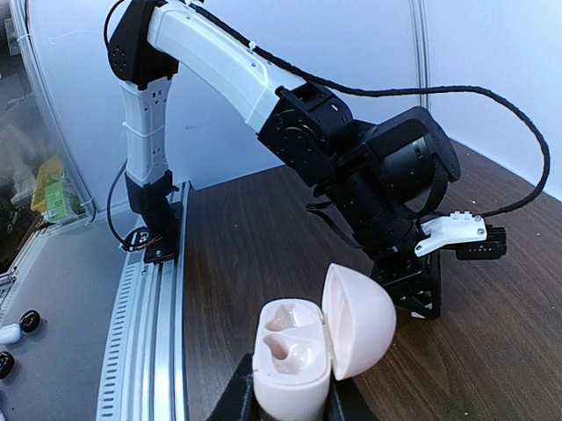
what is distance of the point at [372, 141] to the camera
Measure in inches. 9.3 in
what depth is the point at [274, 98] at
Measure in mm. 243 mm
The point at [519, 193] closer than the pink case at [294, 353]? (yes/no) No
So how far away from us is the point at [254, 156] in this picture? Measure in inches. 30.6 in
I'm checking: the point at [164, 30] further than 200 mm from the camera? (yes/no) Yes
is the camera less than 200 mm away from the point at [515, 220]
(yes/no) No
